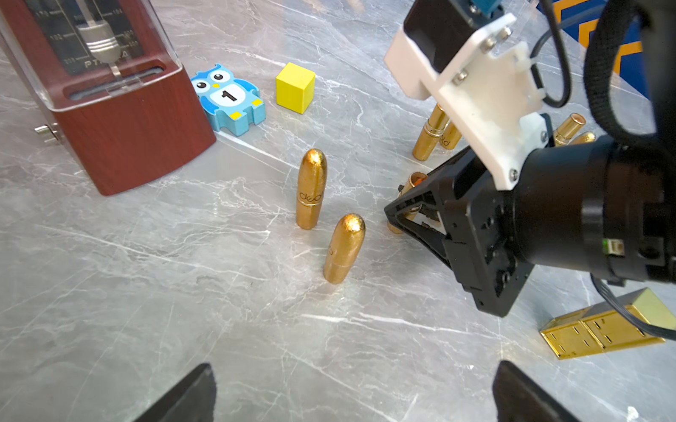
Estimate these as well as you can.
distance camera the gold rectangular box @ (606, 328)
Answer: 17.3 centimeters
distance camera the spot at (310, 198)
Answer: 19.9 centimeters
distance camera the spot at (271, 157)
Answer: 26.7 centimeters
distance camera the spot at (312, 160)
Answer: 17.8 centimeters
